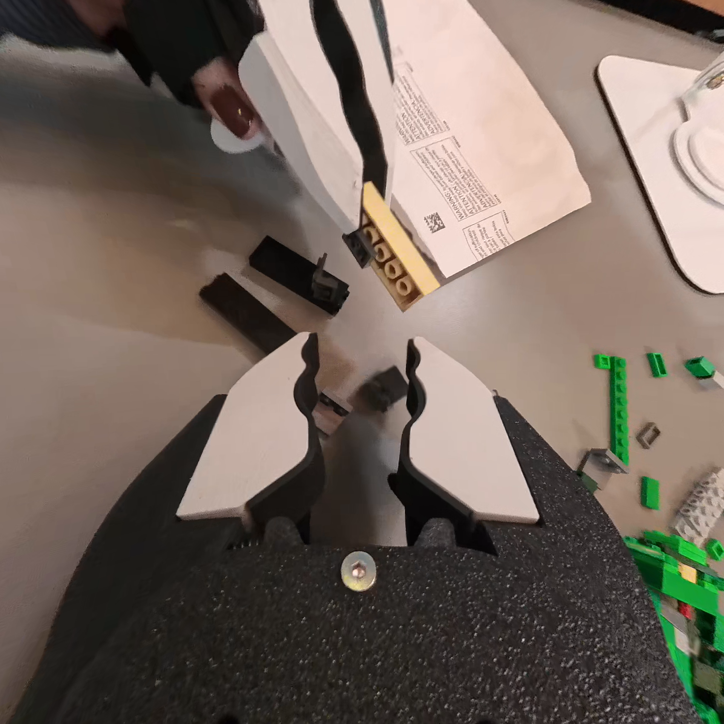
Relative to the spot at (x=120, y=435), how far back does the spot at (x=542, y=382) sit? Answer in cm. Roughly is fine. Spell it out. Five centimetres
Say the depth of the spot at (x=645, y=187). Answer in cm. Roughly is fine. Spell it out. Twenty-four centimetres
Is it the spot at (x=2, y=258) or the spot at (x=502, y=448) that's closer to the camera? The spot at (x=502, y=448)
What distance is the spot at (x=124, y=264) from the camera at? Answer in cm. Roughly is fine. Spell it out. Fourteen centimetres
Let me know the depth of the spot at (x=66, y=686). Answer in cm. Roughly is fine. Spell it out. Four centimetres
